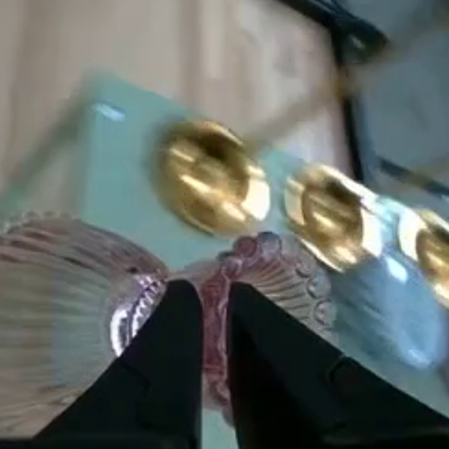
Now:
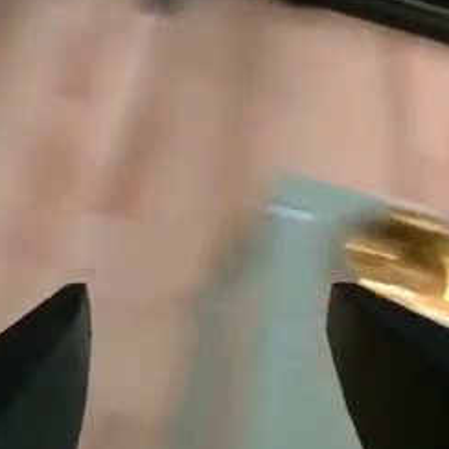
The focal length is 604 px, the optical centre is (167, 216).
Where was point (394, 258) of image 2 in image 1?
[194, 159]
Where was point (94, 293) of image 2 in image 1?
out of view
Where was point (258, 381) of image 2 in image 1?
hidden
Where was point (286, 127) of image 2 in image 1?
[86, 32]
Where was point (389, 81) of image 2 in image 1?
[181, 1]
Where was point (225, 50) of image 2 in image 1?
out of view
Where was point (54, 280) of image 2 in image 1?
out of view
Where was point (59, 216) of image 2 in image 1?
out of view
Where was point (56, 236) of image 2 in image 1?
out of view
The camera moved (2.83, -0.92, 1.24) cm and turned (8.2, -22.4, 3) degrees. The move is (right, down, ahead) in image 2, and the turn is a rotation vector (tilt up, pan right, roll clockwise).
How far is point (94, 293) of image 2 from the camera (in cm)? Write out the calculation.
In image 1: out of view, so can't triangulate
Depth ≈ 38.2 cm
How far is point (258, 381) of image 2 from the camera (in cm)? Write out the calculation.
In image 1: hidden, so can't triangulate
Depth ≈ 23.2 cm
